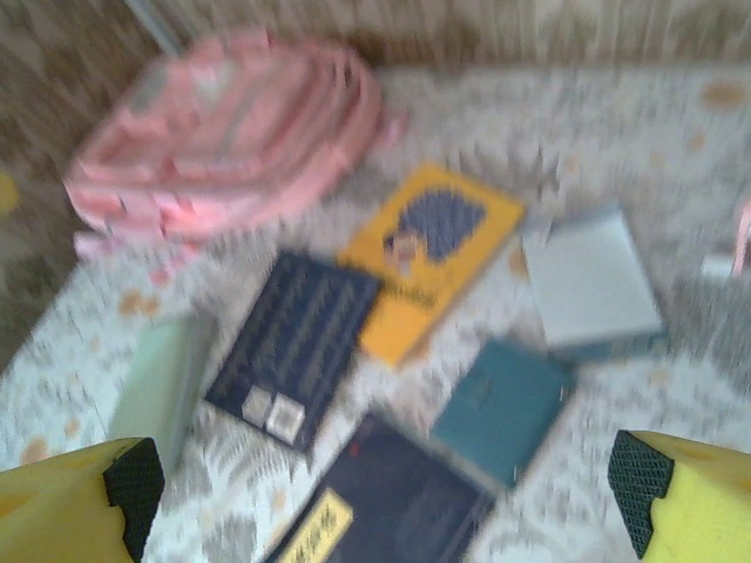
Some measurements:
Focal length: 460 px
**Which has less clearance from the photo's top edge, the thin navy book at x=283, y=370 or the yellow book at x=444, y=223?
(A) the thin navy book (B) the yellow book**
(B)

**Would nudging the yellow book at x=444, y=223 rightward in the camera's view give it more room from the thin navy book at x=283, y=370?
(A) yes (B) no**
(A)

**Using pixel coordinates with the origin at the top-left corner, does the yellow book at x=444, y=223 have a larger x value than the thin navy book at x=283, y=370?
(A) no (B) yes**
(B)

